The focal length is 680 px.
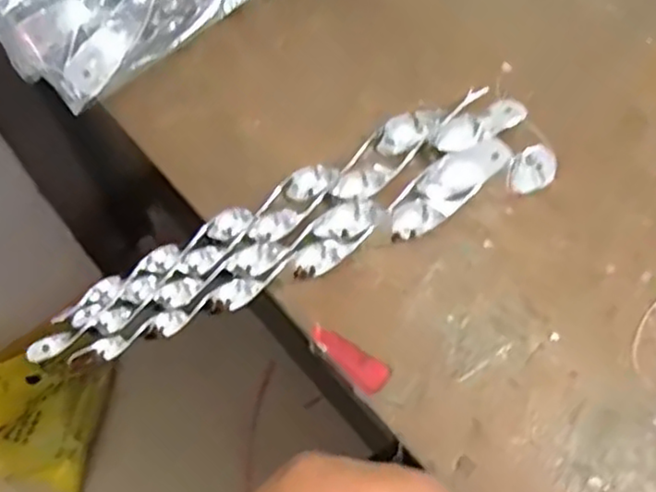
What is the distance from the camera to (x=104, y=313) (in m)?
0.37

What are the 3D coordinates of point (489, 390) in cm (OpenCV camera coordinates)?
(8.4, 7.5, 35.5)

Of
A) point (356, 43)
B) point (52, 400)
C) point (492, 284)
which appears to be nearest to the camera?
point (492, 284)

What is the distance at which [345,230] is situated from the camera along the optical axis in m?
0.38

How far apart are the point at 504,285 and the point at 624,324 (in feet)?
0.22

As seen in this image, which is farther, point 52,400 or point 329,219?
point 52,400

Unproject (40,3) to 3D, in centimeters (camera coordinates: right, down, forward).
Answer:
(-16.9, -14.2, 39.9)

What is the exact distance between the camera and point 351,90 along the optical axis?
46.5cm

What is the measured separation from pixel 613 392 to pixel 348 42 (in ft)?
0.95

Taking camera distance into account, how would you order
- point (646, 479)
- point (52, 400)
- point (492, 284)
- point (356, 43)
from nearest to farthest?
1. point (646, 479)
2. point (492, 284)
3. point (356, 43)
4. point (52, 400)

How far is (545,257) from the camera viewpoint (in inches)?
15.53

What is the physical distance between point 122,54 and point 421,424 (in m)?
0.28

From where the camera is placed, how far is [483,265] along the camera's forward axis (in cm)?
39.1

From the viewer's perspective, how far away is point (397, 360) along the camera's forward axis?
364mm

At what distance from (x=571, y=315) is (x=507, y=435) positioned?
0.256 feet

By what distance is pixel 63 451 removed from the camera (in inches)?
40.42

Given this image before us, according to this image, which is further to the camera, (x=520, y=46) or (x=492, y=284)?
(x=520, y=46)

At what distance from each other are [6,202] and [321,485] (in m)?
0.82

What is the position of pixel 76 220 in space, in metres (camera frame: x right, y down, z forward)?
(-0.364, -0.037, 0.983)

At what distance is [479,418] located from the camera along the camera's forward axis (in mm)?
348

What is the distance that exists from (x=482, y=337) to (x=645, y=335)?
88 millimetres

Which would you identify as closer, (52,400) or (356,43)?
(356,43)

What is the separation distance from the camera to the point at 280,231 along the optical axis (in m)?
0.39
